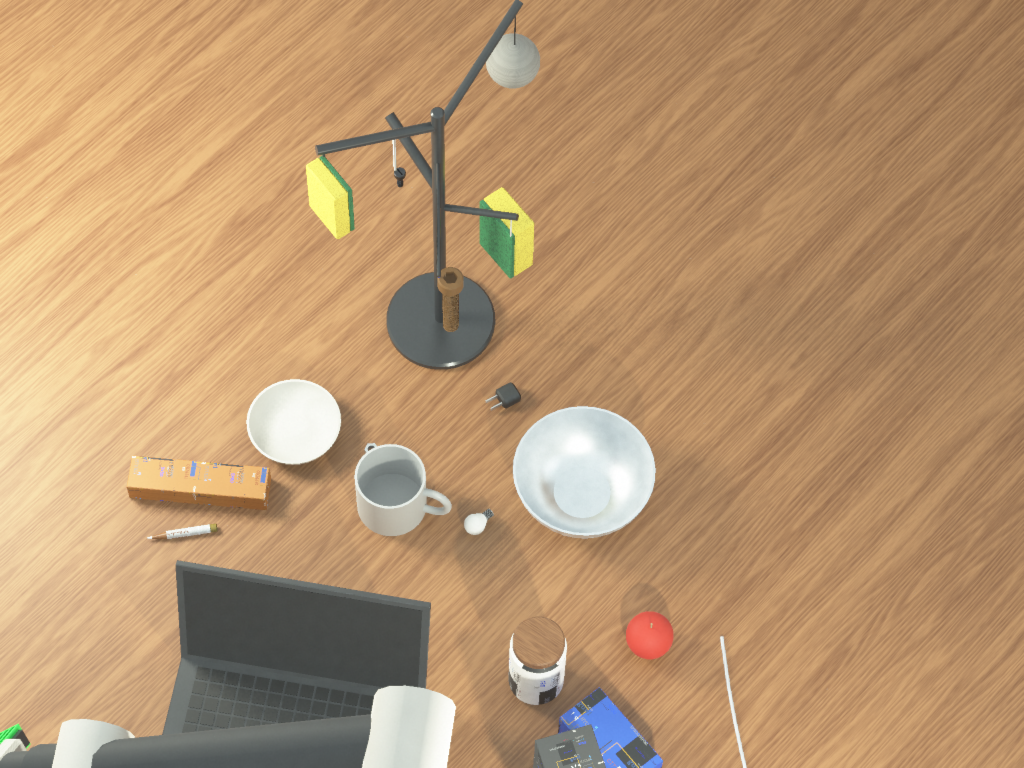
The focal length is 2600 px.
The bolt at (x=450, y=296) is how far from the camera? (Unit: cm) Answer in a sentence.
The distance from the camera to the bolt at (x=450, y=296) is 309 cm.

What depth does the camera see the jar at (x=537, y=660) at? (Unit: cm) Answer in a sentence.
The camera is separated from the jar at (x=537, y=660) by 313 cm.

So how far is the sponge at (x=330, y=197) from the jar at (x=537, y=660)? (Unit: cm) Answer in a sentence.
The direct distance between the sponge at (x=330, y=197) and the jar at (x=537, y=660) works out to 61 cm.

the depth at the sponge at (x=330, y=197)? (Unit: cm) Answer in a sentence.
The sponge at (x=330, y=197) lies at roughly 302 cm from the camera.

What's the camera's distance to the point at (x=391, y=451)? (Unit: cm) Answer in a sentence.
The camera is separated from the point at (x=391, y=451) by 333 cm.

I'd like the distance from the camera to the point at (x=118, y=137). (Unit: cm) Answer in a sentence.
The distance between the lens and the point at (x=118, y=137) is 362 cm.

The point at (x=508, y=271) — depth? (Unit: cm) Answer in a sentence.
Measured from the camera, the point at (x=508, y=271) is 332 cm away.

